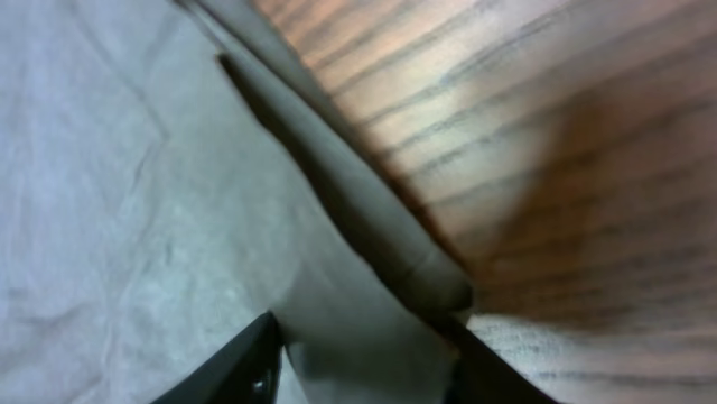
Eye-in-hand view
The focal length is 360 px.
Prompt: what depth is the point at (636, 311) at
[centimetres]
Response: 8.6 centimetres

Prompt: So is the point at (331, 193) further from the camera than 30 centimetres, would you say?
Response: no

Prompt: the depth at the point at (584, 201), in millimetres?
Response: 86 millimetres

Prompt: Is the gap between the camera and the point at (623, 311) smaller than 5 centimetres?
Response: no

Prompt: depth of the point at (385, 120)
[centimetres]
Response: 10.0 centimetres

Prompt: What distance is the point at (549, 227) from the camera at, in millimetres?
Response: 90 millimetres

